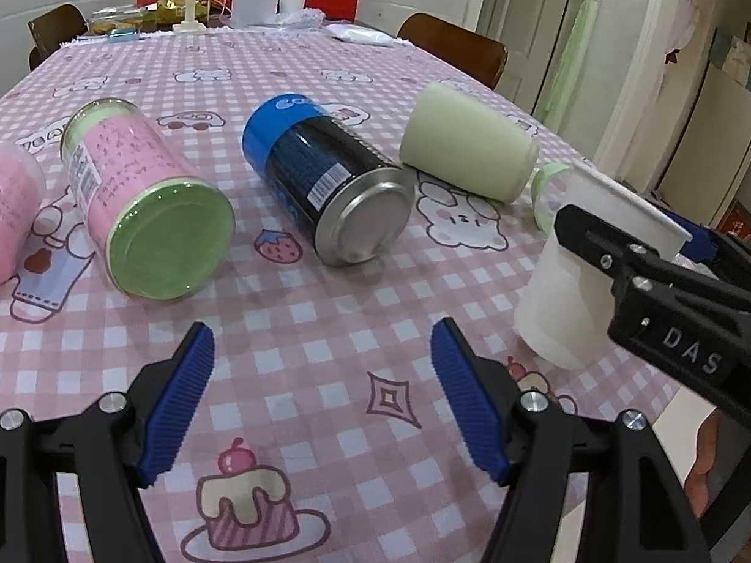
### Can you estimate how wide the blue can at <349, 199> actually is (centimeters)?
Approximately 6.0 cm

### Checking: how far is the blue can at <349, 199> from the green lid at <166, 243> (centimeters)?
Approximately 8.9 cm

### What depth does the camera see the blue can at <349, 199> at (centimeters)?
Approximately 18.2 cm

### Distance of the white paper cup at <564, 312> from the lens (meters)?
Approximately 0.144 m

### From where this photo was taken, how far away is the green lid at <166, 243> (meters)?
Approximately 0.160 m

